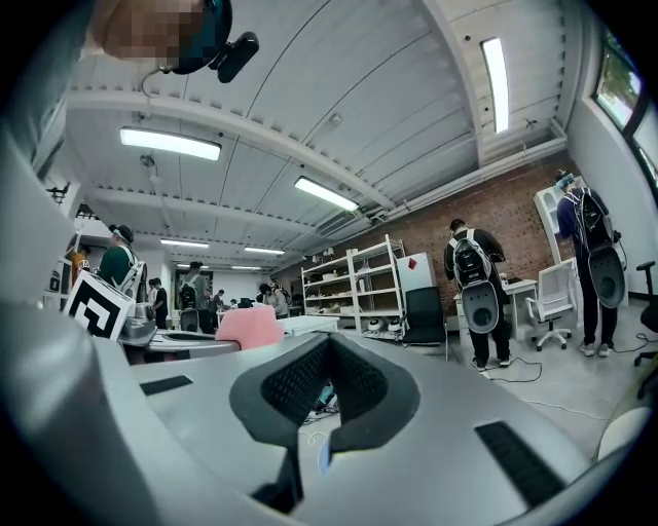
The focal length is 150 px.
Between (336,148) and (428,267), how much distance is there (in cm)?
218.3

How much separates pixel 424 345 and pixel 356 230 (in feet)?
9.478

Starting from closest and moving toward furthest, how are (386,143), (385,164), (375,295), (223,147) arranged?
(223,147)
(386,143)
(385,164)
(375,295)

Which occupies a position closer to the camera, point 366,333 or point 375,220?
point 366,333

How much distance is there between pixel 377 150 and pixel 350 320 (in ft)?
11.913

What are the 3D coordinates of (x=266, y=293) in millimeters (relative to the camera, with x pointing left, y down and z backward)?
(1305, 720, -2959)

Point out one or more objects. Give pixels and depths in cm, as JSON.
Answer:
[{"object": "pink cloth", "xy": [249, 328], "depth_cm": 18.1}]

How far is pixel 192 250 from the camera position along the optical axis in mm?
4196

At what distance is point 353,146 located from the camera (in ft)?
6.029

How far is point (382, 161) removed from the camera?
7.024 ft

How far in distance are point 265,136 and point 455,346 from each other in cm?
361.9

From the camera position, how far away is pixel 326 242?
5.012m

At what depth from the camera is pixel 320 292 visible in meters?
4.760

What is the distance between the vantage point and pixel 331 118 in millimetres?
1416

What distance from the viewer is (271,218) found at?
3.414m

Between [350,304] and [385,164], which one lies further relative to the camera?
[350,304]

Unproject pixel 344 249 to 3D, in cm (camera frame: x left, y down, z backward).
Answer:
(-36.8, -23.7, -440.1)

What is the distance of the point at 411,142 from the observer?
1.750m
